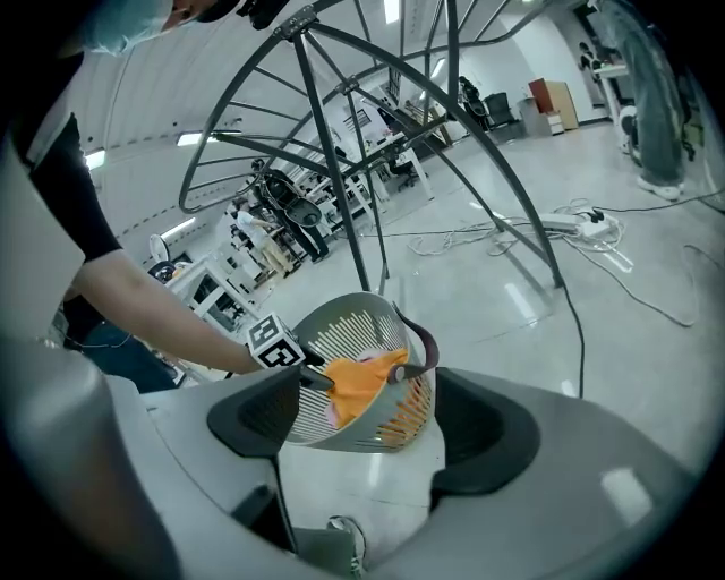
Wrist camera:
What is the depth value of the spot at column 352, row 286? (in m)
1.160 m
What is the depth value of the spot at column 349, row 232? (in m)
0.381 m
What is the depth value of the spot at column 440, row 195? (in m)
1.626 m
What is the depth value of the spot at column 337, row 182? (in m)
0.315 m
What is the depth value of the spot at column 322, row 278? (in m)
1.692 m
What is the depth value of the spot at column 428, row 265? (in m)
0.835 m
